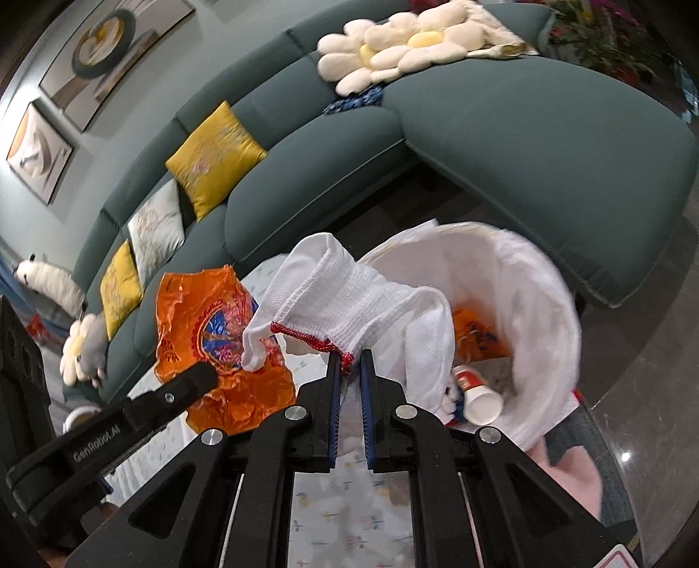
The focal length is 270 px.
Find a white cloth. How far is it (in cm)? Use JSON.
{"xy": [326, 300], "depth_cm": 12.7}
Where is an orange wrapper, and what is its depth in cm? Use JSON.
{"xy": [205, 310], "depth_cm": 16.5}
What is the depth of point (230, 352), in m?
0.160
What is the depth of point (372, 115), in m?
0.740
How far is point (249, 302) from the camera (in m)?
0.190
